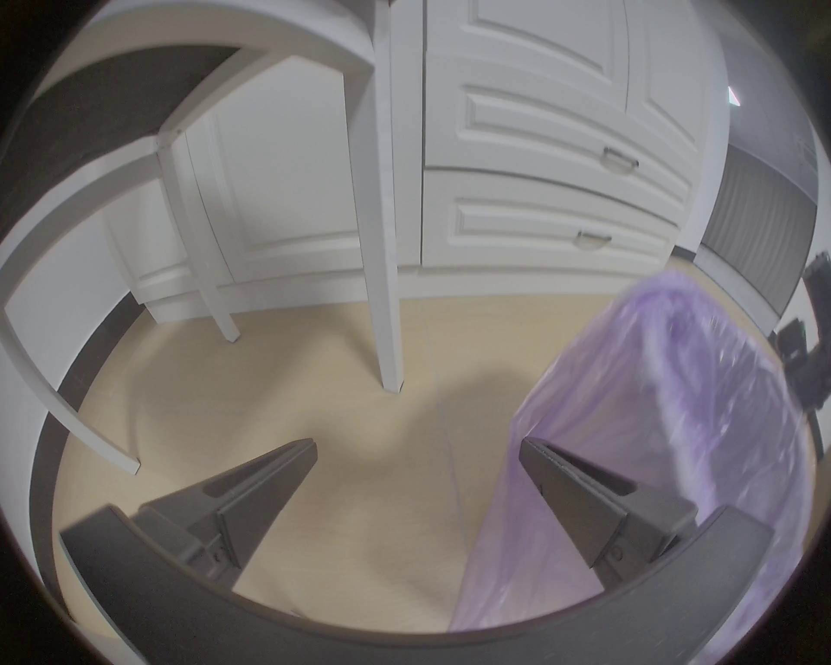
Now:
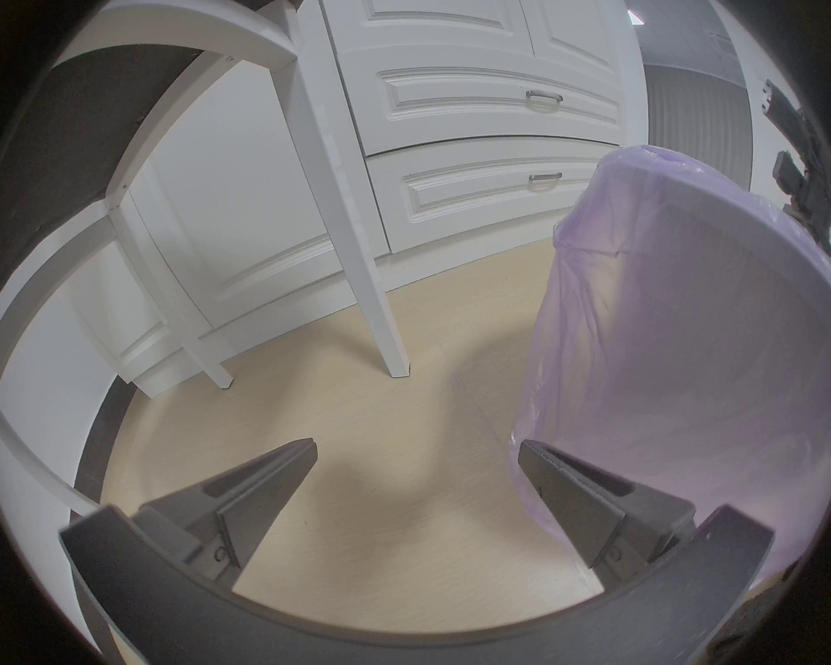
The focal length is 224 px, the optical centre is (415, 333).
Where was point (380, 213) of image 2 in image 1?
[422, 226]
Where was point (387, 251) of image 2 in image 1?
[417, 262]
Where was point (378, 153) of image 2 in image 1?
[437, 167]
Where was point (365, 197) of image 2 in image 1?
[412, 206]
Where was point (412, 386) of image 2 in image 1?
[398, 404]
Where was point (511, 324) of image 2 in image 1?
[508, 373]
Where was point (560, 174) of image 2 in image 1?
[609, 238]
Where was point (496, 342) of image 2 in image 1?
[488, 387]
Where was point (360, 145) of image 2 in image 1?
[422, 153]
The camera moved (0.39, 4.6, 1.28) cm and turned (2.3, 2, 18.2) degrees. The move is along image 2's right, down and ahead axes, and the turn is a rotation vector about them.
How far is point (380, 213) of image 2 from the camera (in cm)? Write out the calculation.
Same point in image 1: (422, 226)
Lens distortion: too large to triangulate
Estimated depth ~ 37.3 cm
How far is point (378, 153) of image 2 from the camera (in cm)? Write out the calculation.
Same point in image 1: (437, 167)
Lens distortion: too large to triangulate
Estimated depth ~ 30.6 cm
